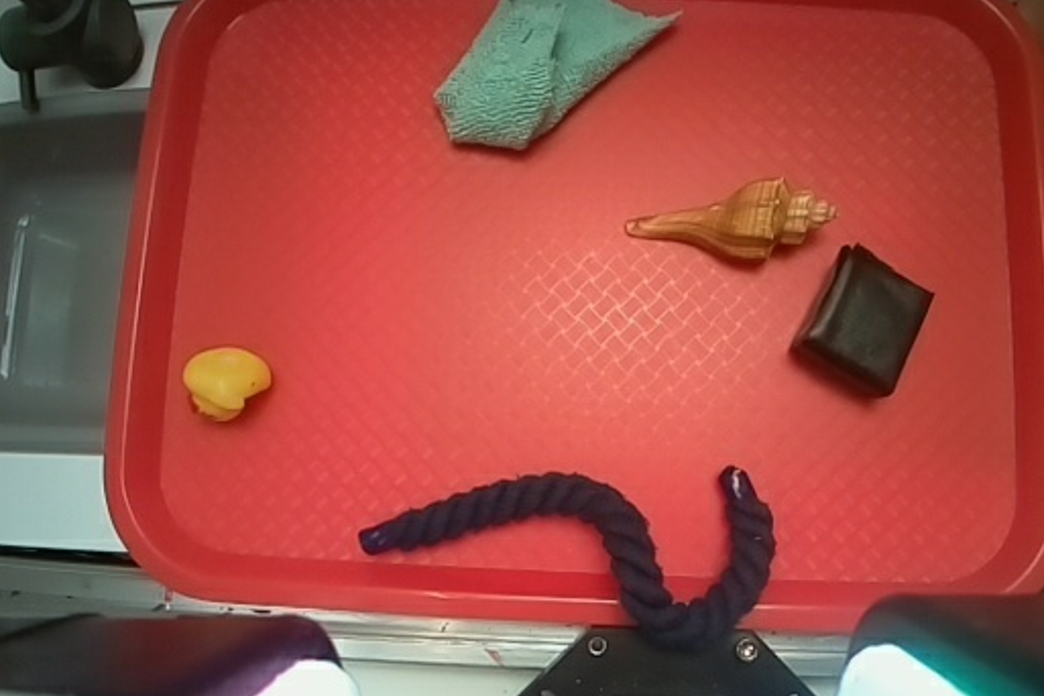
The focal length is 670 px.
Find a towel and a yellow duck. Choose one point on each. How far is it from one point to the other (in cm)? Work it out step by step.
Towel: at (534, 53), depth ≈ 30.2 cm
Yellow duck: at (224, 381), depth ≈ 28.3 cm
Gap across the image ≈ 20.0 cm
Depth gap = 30.2 - 28.3 = 1.9 cm
Distance = √(gap across the image² + depth gap²) = √(20.0² + 1.9²) = 20.1 cm
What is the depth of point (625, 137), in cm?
30.8
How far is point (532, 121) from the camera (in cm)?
29.7
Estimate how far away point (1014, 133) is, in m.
0.30
